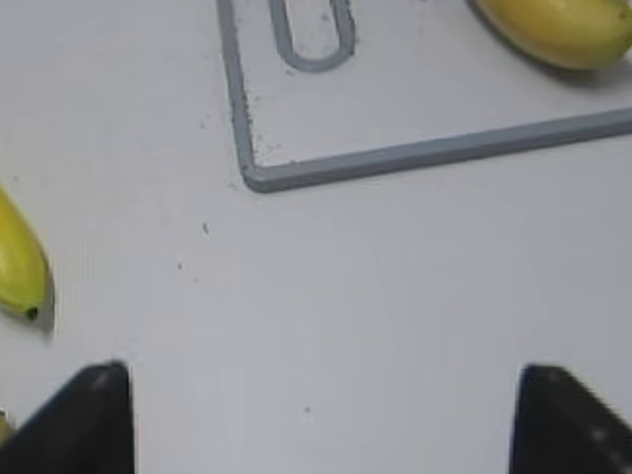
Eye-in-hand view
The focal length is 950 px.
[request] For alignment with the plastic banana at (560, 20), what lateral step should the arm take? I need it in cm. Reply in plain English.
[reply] Measured sideways from the fingers, the position of the plastic banana at (560, 20) is 11.2 cm to the right.
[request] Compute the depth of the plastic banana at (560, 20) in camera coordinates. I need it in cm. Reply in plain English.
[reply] The distance between the lens and the plastic banana at (560, 20) is 43.3 cm.
